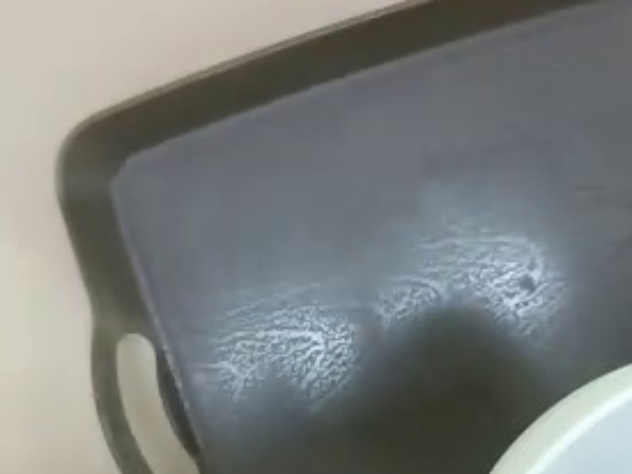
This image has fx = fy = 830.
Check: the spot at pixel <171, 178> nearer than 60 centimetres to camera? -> yep
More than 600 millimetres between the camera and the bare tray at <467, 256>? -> nope
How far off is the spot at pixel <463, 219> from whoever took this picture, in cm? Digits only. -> 39.4
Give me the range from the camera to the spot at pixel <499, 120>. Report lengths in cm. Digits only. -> 40.0
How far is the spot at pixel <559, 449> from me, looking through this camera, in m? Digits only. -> 0.128
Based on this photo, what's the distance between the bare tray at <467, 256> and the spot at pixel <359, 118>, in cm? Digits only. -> 8.4
